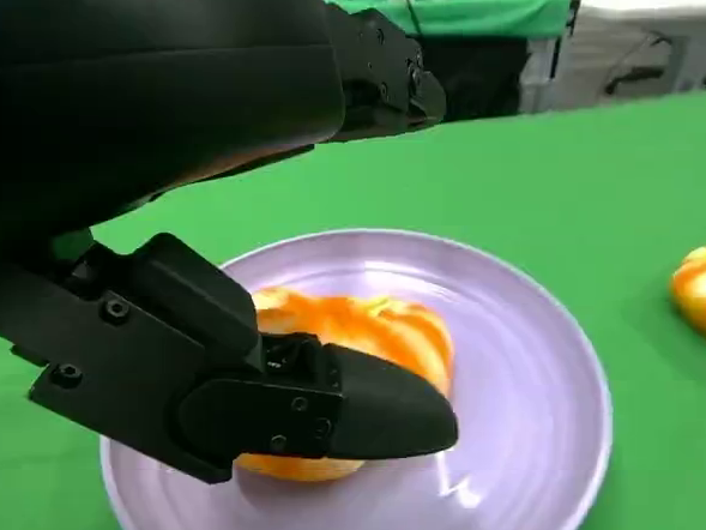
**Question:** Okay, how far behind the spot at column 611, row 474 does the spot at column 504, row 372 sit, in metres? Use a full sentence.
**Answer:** The front-to-back separation from the spot at column 611, row 474 back to the spot at column 504, row 372 is 0.038 meters.

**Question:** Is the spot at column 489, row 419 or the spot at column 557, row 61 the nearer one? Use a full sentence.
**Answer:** Of the spot at column 489, row 419 and the spot at column 557, row 61, the lower depth value goes to the spot at column 489, row 419.

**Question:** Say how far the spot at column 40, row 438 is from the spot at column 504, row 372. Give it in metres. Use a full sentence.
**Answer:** The spot at column 40, row 438 and the spot at column 504, row 372 are 0.206 meters apart.

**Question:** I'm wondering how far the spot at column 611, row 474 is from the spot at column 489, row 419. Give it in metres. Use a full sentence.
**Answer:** The spot at column 489, row 419 and the spot at column 611, row 474 are 0.047 meters apart.

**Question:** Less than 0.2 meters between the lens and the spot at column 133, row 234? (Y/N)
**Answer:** N

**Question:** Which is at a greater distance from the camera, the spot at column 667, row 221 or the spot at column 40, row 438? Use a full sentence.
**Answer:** Checking the spot at column 667, row 221 against the spot at column 40, row 438, the farther from the camera turns out to be the spot at column 667, row 221.

